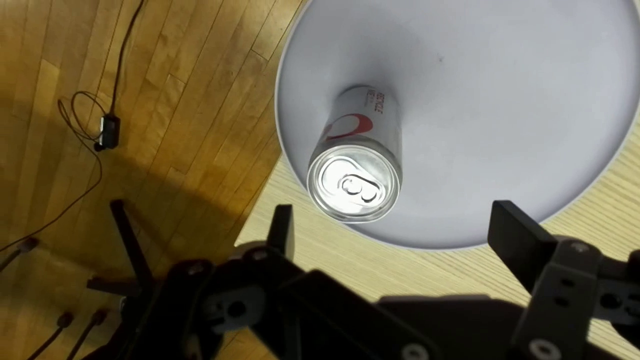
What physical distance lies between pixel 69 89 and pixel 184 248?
72.5 cm

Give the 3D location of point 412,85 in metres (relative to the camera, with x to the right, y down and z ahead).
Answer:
(0.069, -0.072, 0.279)

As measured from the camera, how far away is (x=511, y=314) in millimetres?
92

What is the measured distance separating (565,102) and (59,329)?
241.0cm

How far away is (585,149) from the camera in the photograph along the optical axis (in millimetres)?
286

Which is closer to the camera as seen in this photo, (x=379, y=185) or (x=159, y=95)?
(x=379, y=185)

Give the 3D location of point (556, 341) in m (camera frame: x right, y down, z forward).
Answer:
(0.047, 0.032, 0.073)

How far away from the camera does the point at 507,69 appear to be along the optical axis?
0.264 meters

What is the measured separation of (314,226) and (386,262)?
8.4 cm

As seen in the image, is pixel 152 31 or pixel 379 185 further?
pixel 152 31

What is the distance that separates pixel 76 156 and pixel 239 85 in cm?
74.9

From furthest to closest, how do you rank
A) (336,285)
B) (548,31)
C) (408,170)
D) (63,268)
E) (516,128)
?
(63,268)
(408,170)
(516,128)
(548,31)
(336,285)

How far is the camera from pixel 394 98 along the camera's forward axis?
286 mm

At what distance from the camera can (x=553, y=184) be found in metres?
0.303

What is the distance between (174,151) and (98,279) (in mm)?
890

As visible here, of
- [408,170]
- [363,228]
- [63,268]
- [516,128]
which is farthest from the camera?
[63,268]

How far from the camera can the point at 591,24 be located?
0.785ft

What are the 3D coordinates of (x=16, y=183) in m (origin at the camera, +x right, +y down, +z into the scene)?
(-1.275, 0.015, 1.528)

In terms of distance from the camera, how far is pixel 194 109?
1.219 metres

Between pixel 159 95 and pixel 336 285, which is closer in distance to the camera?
pixel 336 285

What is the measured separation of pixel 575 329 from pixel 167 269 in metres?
1.755

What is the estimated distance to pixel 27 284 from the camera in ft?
6.084

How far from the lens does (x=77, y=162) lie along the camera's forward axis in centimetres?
141.2
